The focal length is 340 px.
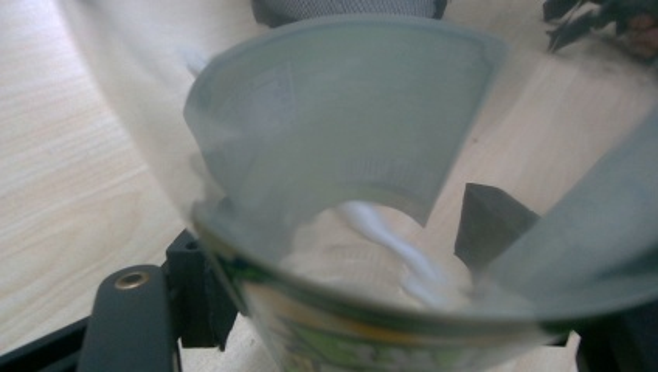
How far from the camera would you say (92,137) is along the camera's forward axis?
0.186 meters

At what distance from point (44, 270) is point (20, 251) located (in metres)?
0.015

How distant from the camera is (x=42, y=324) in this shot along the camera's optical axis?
0.126 m

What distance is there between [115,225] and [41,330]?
0.047 m

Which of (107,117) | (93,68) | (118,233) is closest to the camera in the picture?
(118,233)

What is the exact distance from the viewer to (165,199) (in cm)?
16.7

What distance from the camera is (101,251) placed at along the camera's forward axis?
0.146m

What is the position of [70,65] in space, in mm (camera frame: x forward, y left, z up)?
(221, 171, 80)

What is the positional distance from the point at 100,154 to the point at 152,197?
0.044 meters

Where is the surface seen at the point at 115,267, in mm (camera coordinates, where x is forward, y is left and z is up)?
(143, 91, -35)

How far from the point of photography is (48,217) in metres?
0.153

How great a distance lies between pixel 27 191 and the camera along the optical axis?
16.0 cm

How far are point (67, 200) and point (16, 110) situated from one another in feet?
0.262

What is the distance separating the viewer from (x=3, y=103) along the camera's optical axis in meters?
0.194

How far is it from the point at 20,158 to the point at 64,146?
0.019 meters

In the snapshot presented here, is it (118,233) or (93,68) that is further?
(93,68)

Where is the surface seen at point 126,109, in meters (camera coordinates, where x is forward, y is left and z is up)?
(0.206, 0.125, 0.048)

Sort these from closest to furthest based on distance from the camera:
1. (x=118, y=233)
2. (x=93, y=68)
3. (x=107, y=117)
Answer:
(x=118, y=233)
(x=107, y=117)
(x=93, y=68)

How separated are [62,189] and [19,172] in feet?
0.085

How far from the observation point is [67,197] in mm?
161

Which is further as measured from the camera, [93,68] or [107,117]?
[93,68]

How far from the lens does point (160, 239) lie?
153 mm

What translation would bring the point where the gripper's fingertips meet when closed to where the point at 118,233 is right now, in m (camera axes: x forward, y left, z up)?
(0.039, 0.105, -0.014)

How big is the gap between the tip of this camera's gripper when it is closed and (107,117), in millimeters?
169
